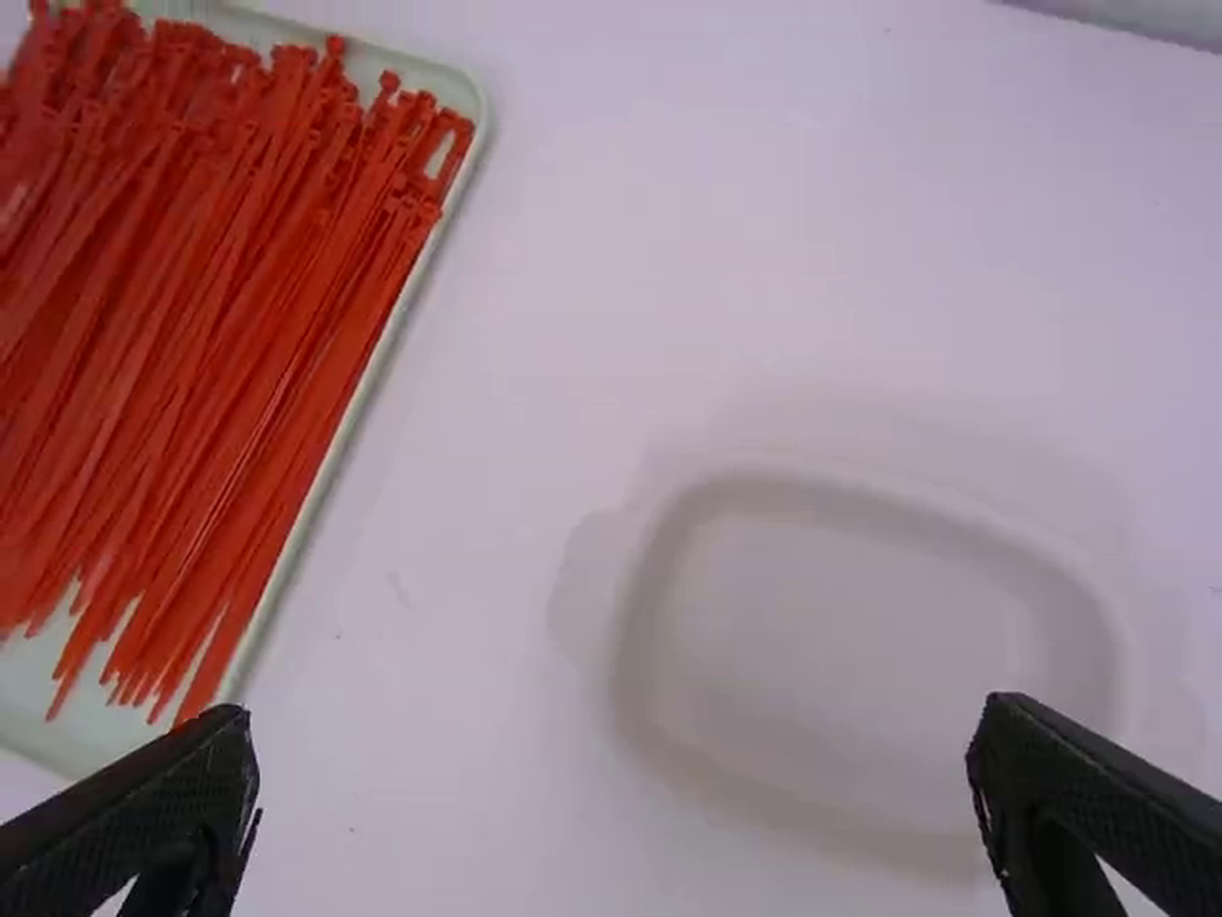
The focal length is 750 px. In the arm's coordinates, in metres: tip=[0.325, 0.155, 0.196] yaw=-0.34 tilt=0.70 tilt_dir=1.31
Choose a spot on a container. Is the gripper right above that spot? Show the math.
Container: at (860, 652)
Where the gripper would land: (656, 681)
Error right in the image ≈ 0.085 m
Error up in the image ≈ 0.011 m
Image right, in the arm's axes = (cos(yaw), sin(yaw)) = (cos(-0.34), sin(-0.34)) = (0.943, -0.333)
Image up, in the arm's axes = (-sin(yaw), cos(yaw)) = (0.333, 0.943)
Move = error right * image right + error up * image up = 0.085 * (0.943, -0.333) + 0.011 * (0.333, 0.943) = (0.084, -0.018) m
Goal = tip + move = (0.325, 0.155) + (0.084, -0.018) = (0.409, 0.137) m
Distance to move = sqrt(0.084^2 + (-0.018)^2) = 0.086 m
Lined up (within 0.02 m)? 0.086 >= 0.02, so no
